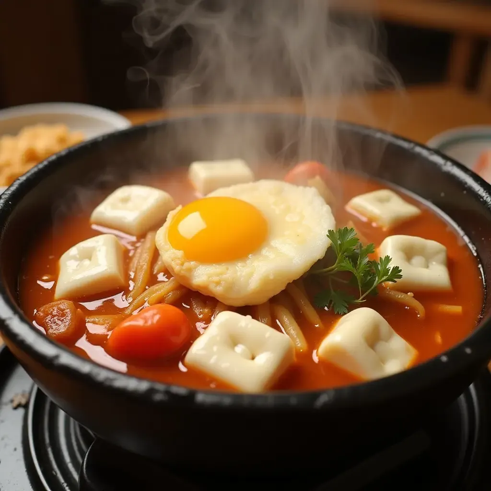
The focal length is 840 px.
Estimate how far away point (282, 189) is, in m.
0.405
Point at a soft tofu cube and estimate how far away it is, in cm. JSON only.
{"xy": [241, 352], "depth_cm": 31.7}
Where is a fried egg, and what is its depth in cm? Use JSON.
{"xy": [246, 240], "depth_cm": 36.6}
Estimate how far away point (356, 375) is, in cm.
31.9
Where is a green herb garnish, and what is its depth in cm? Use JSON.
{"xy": [357, 270], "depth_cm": 35.2}
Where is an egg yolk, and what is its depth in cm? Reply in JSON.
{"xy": [217, 230], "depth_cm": 36.6}
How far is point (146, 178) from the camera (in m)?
0.454
